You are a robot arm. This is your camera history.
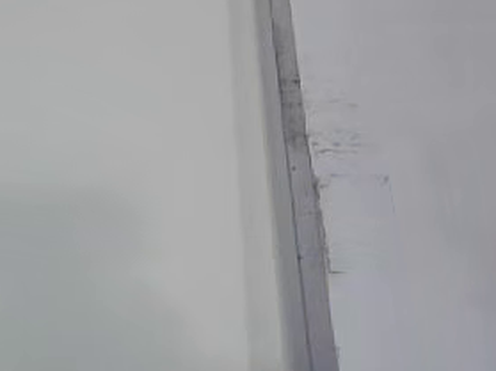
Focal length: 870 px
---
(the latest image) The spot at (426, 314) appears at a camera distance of 14.5 inches.
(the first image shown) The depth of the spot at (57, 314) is 14.4 inches.
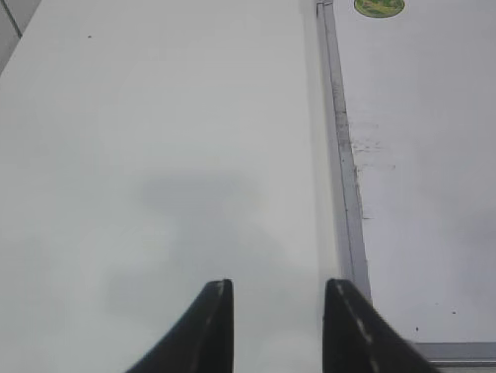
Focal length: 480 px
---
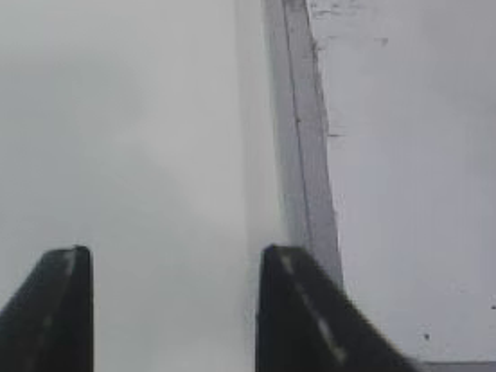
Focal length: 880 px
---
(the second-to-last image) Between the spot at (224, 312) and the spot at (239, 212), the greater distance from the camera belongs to the spot at (239, 212).
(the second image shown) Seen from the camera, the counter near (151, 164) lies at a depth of 17.0 inches.
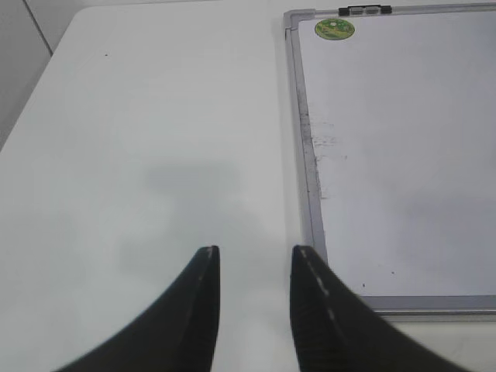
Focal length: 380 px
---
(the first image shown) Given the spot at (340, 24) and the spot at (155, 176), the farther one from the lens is the spot at (340, 24).
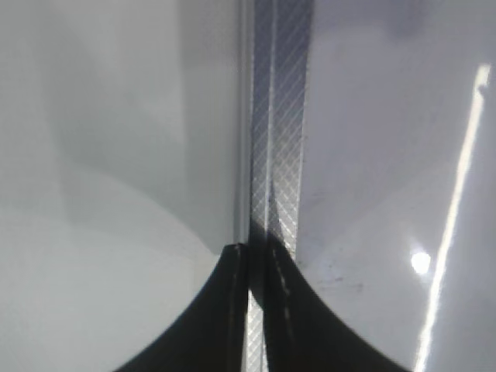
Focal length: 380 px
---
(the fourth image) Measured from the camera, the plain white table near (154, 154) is 16.9 inches away.
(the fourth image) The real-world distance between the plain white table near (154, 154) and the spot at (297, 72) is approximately 8.5 inches.
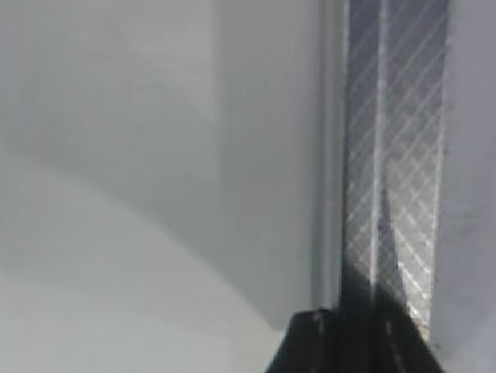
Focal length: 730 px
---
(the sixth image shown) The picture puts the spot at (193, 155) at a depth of 4.4 inches.
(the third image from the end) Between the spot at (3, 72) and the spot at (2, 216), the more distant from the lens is the spot at (3, 72).
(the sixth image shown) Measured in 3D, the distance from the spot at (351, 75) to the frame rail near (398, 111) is 0.4 inches.
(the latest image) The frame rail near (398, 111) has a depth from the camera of 4.3 inches.
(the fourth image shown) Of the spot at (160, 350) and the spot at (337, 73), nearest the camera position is the spot at (160, 350).
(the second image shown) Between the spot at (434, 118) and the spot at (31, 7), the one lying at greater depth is the spot at (31, 7).
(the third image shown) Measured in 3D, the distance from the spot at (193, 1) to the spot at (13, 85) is 3.8 inches.
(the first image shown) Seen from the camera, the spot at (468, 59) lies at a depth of 18.5 inches.
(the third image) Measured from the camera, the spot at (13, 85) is 15.6 inches away.
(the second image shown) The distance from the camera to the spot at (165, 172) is 16.7 inches.
